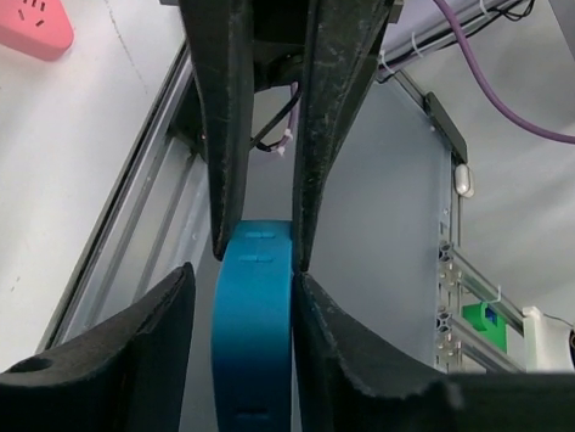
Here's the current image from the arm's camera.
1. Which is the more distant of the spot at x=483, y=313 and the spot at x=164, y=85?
the spot at x=483, y=313
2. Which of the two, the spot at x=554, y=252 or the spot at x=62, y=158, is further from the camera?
the spot at x=554, y=252
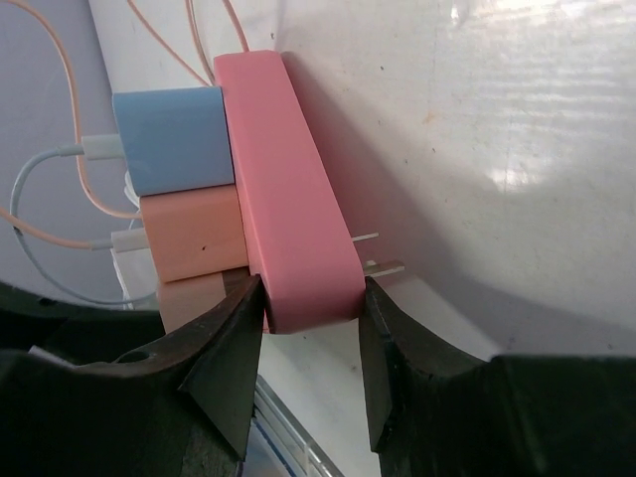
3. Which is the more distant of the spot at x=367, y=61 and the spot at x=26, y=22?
the spot at x=26, y=22
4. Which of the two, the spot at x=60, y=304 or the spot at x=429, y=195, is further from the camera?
the spot at x=60, y=304
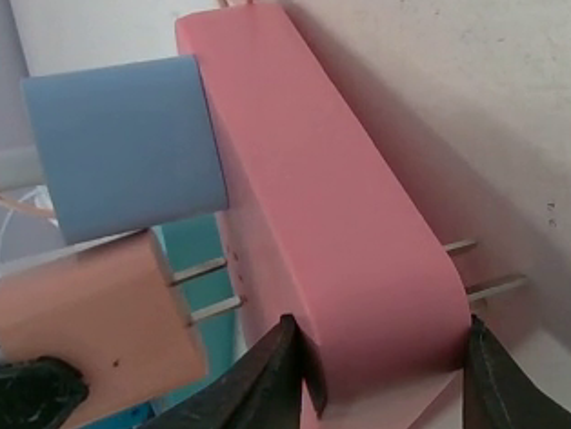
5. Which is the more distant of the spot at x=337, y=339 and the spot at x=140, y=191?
the spot at x=140, y=191
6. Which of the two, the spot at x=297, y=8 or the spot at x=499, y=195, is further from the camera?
the spot at x=297, y=8
